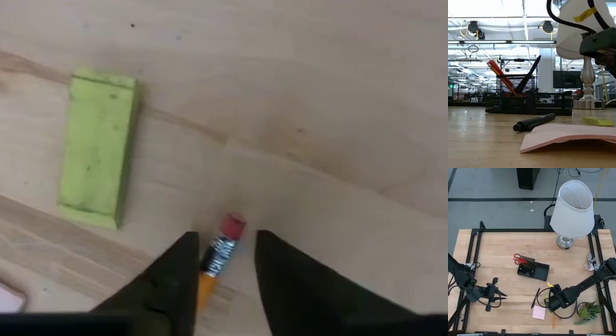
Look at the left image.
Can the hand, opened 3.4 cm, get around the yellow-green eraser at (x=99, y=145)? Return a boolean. True
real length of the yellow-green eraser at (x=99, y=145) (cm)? That's around 4 cm.
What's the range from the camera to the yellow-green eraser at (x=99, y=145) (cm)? The depth is 9 cm.
